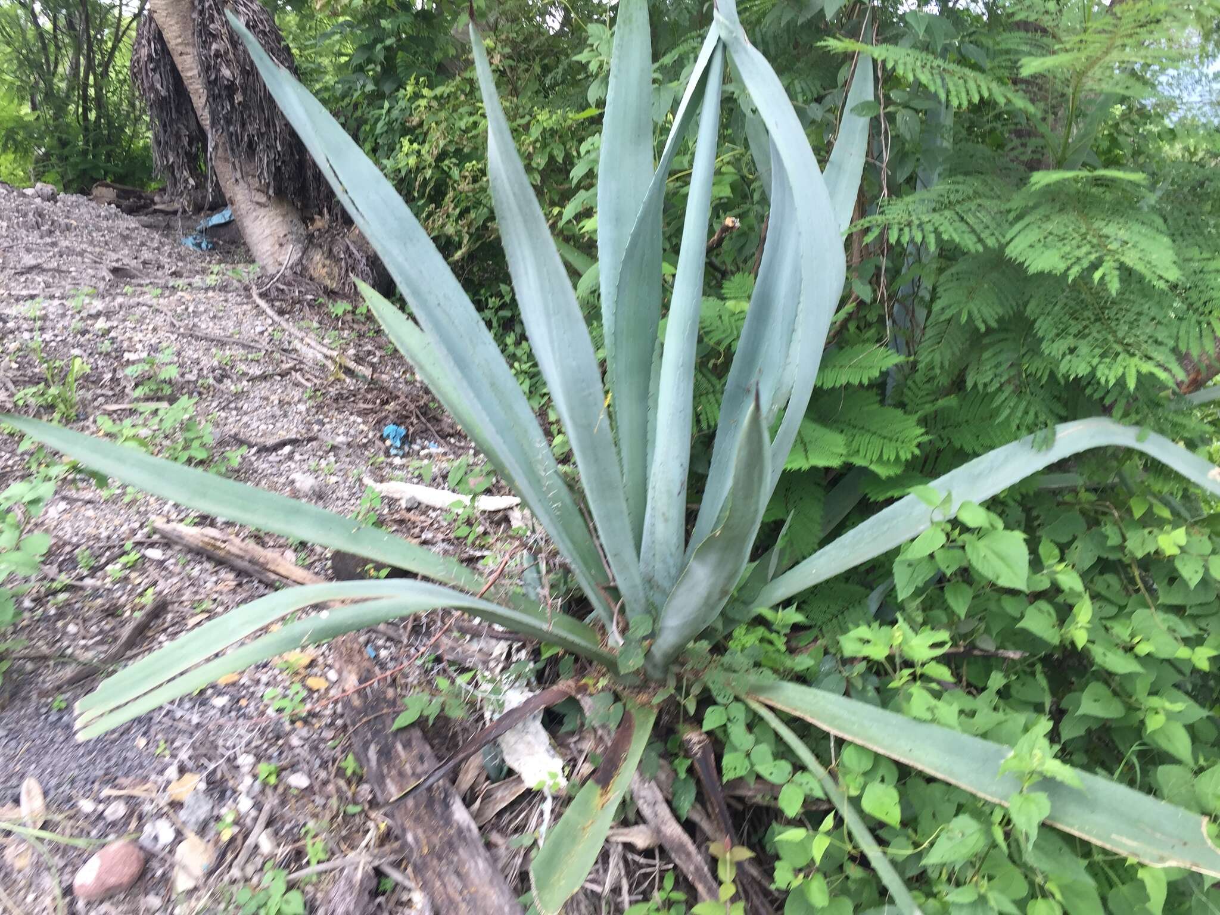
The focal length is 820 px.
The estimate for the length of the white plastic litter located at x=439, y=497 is 35 centimeters.
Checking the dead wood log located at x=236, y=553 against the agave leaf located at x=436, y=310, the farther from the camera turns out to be the dead wood log.
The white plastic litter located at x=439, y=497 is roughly 4 centimeters across.
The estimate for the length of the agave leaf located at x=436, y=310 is 100 centimeters.
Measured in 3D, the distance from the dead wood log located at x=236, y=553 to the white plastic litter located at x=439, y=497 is 43 centimeters.
